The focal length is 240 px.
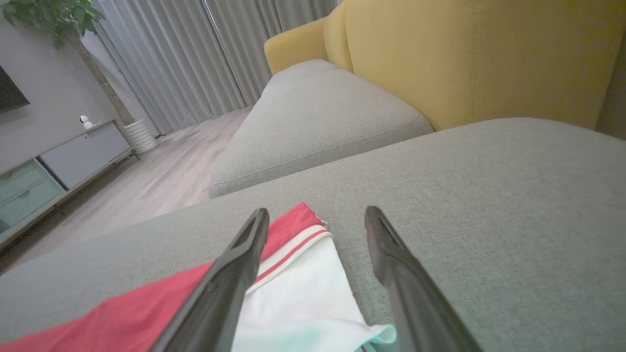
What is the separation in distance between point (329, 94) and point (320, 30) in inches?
78.21

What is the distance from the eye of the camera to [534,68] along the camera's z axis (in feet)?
1.267

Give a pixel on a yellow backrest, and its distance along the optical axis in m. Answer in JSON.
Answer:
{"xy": [464, 59], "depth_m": 0.417}

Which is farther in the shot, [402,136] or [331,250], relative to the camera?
[402,136]

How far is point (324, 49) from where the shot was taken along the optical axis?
94.36 inches

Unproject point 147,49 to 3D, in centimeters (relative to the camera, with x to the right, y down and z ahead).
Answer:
(-219.5, -194.6, 310.3)

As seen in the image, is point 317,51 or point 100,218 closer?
point 100,218

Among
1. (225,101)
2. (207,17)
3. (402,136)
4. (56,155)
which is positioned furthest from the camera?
(225,101)

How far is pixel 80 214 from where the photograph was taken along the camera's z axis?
1.779 m

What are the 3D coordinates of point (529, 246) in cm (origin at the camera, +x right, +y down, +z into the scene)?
(15.3, 3.6, 16.6)

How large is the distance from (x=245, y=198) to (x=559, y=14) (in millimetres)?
560

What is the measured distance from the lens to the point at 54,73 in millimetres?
2307

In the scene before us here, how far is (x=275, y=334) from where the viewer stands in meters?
0.143

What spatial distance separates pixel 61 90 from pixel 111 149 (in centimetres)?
83.3

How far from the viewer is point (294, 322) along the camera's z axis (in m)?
0.148

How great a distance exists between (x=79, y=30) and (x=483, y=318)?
13.184ft

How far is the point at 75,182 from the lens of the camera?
75.90 inches

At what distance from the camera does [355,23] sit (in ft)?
3.456
